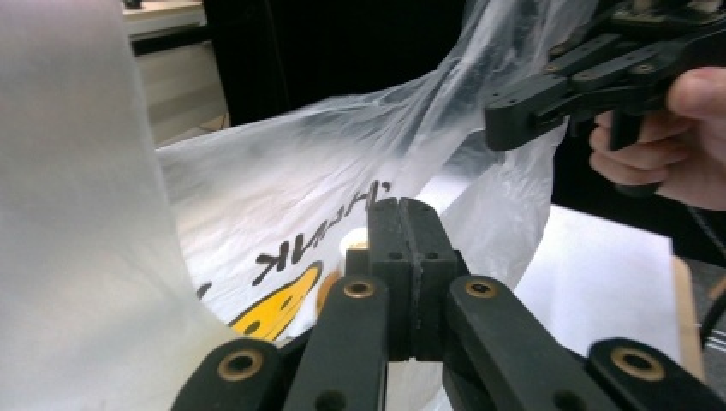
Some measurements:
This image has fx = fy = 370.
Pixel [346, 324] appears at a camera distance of 62 mm.
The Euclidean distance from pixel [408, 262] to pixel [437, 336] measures 17 mm.
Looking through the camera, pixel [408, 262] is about 80 mm away.
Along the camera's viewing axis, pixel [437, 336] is 81 mm out.
